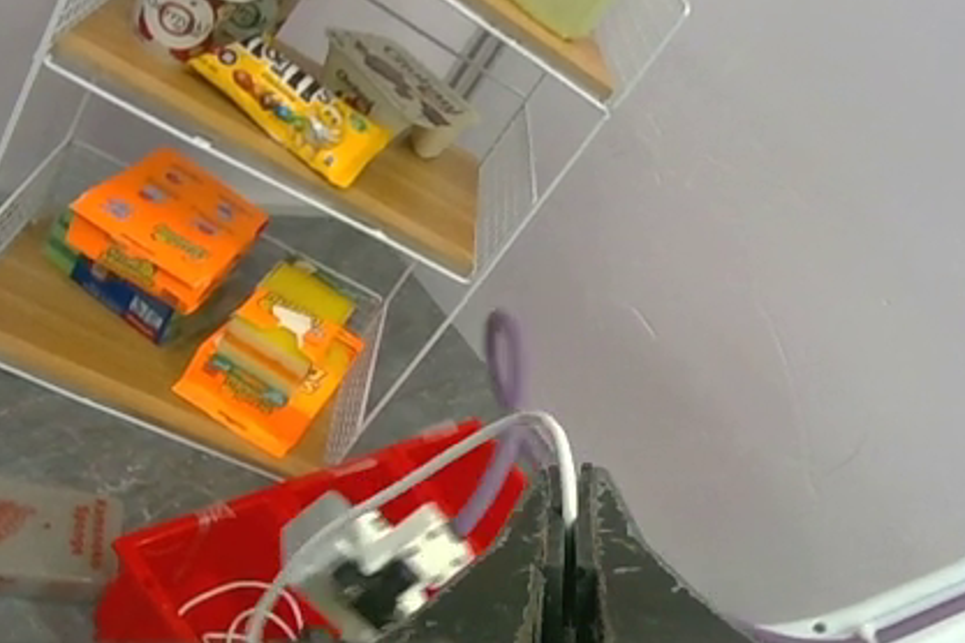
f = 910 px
<question>open gripper how much for the small packet at (269, 82)?</question>
<answer>Roughly 48 mm.</answer>
<question>How far is the red plastic tray at (170, 560) from the small packet at (269, 82)?</question>
<answer>Roughly 314 mm.</answer>
<question>how big is the small packet at (269, 82) lengthwise</question>
<answer>Roughly 119 mm.</answer>
